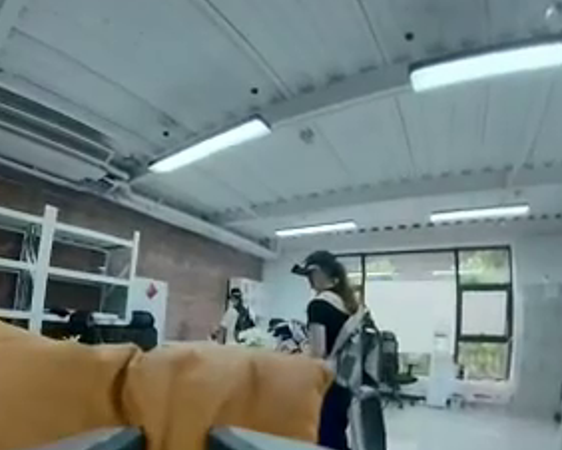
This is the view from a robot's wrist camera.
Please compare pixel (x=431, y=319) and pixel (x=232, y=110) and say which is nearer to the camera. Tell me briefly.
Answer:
The closer one is pixel (x=232, y=110).
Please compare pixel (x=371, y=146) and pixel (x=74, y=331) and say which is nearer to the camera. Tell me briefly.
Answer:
The closer one is pixel (x=74, y=331).
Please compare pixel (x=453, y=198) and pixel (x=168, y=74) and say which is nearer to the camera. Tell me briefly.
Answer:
The closer one is pixel (x=168, y=74).
